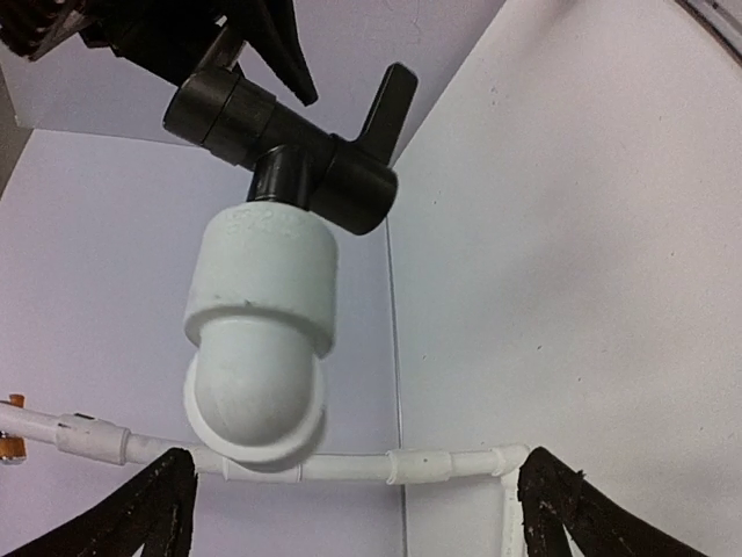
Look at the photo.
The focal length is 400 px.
To line up on the faucet located at column 302, row 163, the camera view shows the gripper should go up.
To line up on the elbow located at column 261, row 337, the camera view shows the gripper should go up.
The off-center distance of the faucet located at column 302, row 163 from the gripper centerline is 1.9 centimetres left.
The elbow located at column 261, row 337 lies to the gripper's left.
Along the tool axis, the faucet located at column 302, row 163 sits beyond the tool tip by 5.8 centimetres.
